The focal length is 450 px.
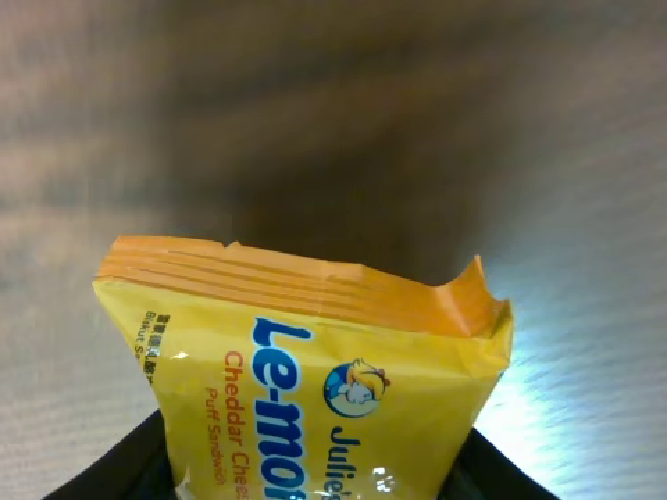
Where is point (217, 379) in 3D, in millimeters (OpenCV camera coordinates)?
(-16, 17, 60)

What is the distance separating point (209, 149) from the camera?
0.087m

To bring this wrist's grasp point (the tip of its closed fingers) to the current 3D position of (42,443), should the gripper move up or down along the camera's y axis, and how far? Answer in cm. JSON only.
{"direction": "down", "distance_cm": 2.2}

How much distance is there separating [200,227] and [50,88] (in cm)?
4.0

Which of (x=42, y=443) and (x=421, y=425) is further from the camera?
(x=42, y=443)

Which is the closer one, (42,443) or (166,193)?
(166,193)

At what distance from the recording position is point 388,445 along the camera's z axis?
6.4 cm

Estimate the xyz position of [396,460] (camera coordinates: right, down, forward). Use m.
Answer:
(0.009, 0.030, 0.065)

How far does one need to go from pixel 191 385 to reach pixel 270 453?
16 mm

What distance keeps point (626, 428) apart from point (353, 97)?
0.302 ft

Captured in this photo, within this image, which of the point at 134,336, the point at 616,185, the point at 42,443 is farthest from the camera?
the point at 42,443

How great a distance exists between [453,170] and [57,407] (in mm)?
117

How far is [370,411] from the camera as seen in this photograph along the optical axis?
6.1 cm

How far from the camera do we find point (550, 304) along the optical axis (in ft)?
0.305

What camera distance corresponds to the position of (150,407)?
0.113m

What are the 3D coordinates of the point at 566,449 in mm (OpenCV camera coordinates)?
(53, 45, 106)

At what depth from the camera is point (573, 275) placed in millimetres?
90

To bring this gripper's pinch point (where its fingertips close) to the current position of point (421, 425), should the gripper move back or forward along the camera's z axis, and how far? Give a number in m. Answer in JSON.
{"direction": "back", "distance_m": 0.033}

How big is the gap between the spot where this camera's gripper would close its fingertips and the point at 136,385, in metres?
0.046

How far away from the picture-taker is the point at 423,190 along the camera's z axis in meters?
0.087

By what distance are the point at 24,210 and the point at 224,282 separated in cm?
6.4

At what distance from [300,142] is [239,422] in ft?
0.166

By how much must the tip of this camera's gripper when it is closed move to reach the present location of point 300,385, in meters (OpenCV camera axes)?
(0.003, -0.016, -0.036)

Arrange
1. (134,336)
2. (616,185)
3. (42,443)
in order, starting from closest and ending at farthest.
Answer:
(134,336)
(616,185)
(42,443)

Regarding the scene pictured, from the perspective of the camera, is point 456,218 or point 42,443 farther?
point 42,443

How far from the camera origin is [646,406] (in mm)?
99

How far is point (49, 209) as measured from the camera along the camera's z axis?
9.5 cm
